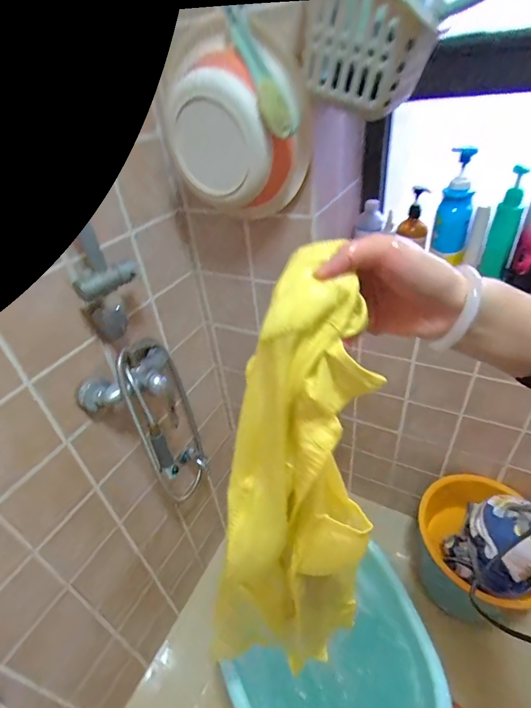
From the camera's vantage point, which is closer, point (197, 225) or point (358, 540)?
point (358, 540)

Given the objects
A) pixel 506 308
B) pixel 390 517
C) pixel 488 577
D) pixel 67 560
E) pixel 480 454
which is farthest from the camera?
pixel 390 517

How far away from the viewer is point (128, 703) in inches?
40.37

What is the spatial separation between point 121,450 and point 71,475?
115mm

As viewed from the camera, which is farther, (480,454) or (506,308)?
(480,454)

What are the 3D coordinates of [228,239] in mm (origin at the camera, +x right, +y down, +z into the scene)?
(-82, -255, 812)

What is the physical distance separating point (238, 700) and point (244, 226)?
100.4 centimetres

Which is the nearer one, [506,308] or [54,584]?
[506,308]

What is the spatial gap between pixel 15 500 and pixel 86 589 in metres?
0.356

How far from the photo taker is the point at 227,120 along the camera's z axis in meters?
0.552

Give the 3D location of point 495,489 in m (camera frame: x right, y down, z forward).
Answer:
(0.714, 0.422, 1.136)

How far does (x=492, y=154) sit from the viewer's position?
2.501ft

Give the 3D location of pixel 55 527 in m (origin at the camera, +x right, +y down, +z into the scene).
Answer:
(-0.410, 0.339, 0.715)

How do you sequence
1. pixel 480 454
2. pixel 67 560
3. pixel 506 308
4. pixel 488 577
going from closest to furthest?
pixel 506 308 < pixel 67 560 < pixel 488 577 < pixel 480 454

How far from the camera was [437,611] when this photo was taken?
1.192m

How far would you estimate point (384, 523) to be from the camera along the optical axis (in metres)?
1.485

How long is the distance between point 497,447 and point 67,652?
120.7 cm

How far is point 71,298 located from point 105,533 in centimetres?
55.3

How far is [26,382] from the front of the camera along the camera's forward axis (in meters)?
0.610

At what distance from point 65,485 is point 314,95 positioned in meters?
0.807

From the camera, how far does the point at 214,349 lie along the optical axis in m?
1.037

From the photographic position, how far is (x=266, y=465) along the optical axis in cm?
35.0

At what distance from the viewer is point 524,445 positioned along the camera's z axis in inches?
40.31
